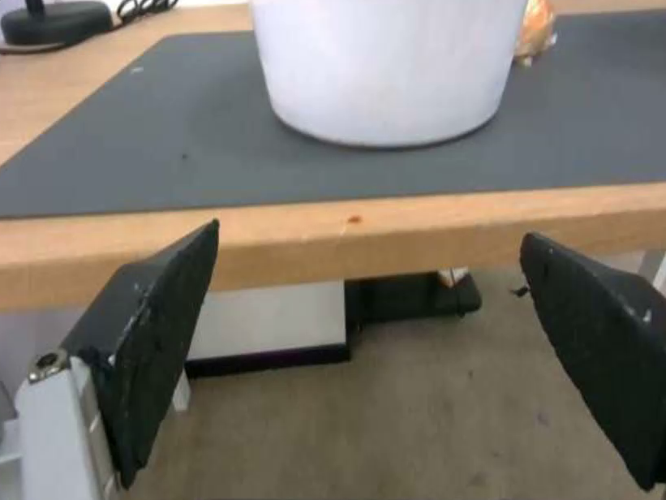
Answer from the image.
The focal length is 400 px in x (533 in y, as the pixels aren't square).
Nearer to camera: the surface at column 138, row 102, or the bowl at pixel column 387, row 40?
the bowl at pixel column 387, row 40

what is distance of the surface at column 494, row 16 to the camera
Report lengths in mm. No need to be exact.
235 mm

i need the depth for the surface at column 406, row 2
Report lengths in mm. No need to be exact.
213 mm

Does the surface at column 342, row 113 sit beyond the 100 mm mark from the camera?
yep

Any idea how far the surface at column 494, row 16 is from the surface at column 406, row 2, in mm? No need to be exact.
61 mm

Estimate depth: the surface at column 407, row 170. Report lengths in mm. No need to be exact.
249 mm

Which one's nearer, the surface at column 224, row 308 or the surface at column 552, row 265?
the surface at column 552, row 265

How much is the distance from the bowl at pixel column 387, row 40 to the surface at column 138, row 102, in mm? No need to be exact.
247 mm

